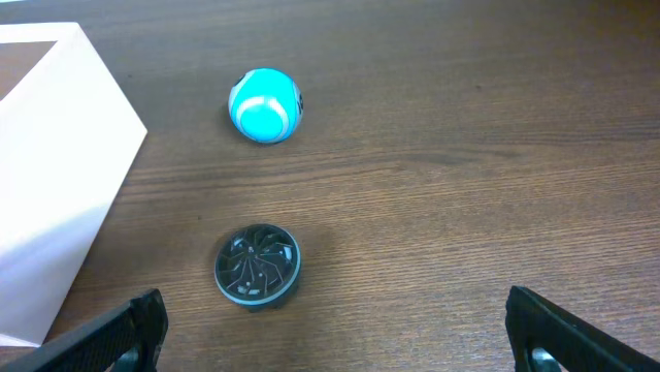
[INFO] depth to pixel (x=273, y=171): 0.278 m
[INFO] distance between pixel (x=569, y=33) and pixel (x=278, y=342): 0.448 m
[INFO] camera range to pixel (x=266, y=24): 0.432 m
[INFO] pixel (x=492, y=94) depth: 0.323 m
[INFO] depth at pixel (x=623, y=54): 0.352 m
